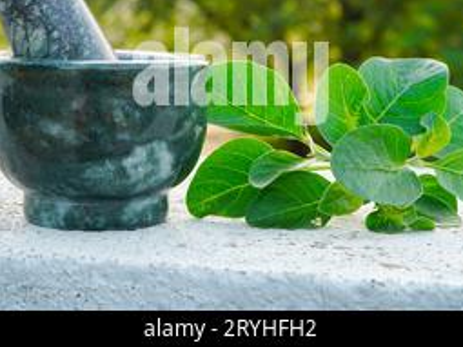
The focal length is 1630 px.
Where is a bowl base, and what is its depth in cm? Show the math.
Pixel: (95, 211)
Opposite edges: (24, 213), (167, 211)
Size in pixels = sqrt((167 - 24)^2 + (213 - 211)^2) = 143 px
Physical size ≈ 6.6 cm
Distance from the camera = focal length * physical size / size in pixels = 1630 * 6.6 / 143 = 75.2 cm
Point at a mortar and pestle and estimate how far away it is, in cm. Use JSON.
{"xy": [77, 97], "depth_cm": 72.5}
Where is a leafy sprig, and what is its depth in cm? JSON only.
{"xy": [365, 157], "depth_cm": 74.2}
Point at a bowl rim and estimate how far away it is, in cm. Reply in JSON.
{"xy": [100, 64], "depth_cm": 72.4}
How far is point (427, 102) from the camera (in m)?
0.77
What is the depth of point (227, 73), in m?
0.76
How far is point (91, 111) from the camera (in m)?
0.72
